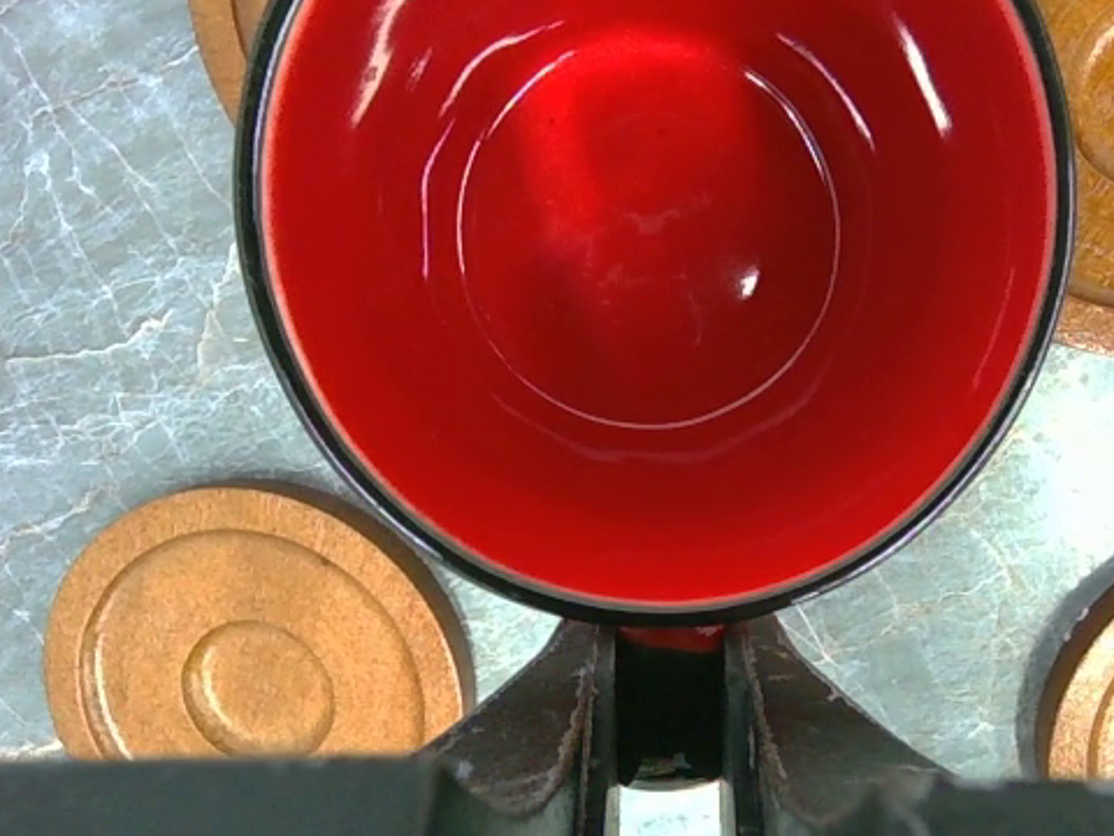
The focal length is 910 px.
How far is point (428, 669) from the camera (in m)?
0.222
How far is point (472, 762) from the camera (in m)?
0.076
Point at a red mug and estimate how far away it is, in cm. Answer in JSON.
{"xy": [657, 235], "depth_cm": 14.1}
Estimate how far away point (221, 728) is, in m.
0.235
